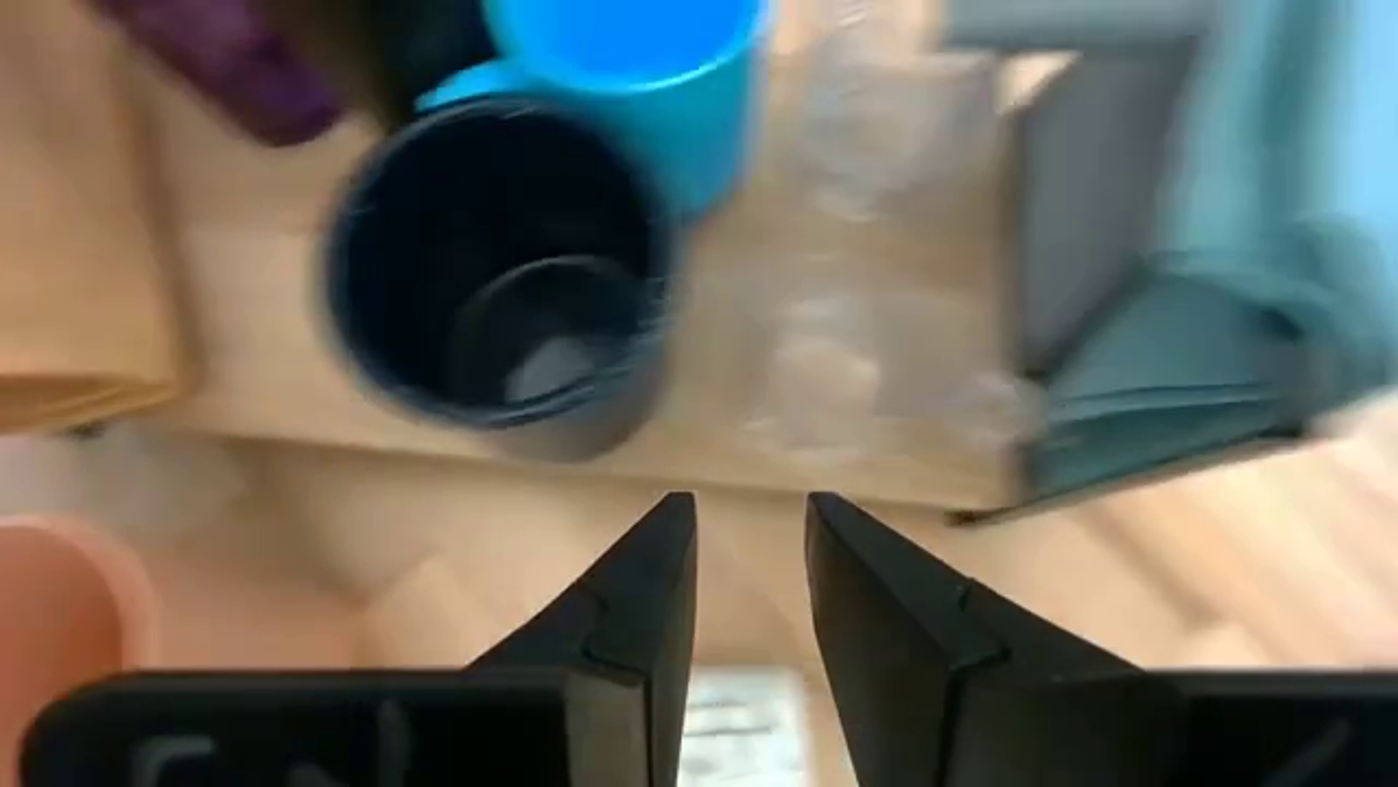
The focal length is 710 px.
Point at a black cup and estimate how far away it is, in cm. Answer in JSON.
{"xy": [503, 254], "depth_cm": 27.4}
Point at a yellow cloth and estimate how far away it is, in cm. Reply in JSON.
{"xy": [90, 337], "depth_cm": 23.4}
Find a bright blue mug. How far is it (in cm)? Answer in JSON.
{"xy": [652, 62], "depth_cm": 22.1}
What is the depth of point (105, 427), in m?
0.324
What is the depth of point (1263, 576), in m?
0.298
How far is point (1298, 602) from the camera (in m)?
0.295
